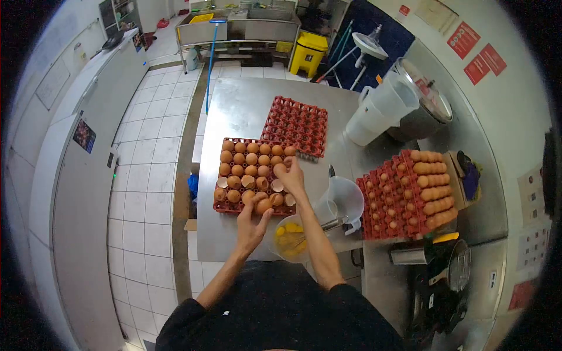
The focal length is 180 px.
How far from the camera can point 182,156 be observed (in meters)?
1.508

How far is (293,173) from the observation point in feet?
1.704

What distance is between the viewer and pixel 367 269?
66.3 cm

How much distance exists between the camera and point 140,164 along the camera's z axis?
1.363m

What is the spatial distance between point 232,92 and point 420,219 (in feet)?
3.240

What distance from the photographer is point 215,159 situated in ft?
2.285

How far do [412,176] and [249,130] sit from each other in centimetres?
66.6

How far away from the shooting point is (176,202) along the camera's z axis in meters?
1.373

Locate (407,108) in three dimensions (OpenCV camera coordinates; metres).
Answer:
(0.542, -0.285, 0.600)

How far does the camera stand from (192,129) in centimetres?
158.1

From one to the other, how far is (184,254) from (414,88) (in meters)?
1.899

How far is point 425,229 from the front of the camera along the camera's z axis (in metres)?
0.403

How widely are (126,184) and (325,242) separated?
1807 mm

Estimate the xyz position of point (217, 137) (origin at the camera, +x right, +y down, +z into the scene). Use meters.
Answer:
(-0.283, -0.162, 0.753)

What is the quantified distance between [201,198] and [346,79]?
217.0cm

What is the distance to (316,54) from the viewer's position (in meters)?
1.835

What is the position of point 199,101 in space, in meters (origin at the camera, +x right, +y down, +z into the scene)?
(-0.888, -0.789, 1.691)

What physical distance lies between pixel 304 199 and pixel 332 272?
0.203m
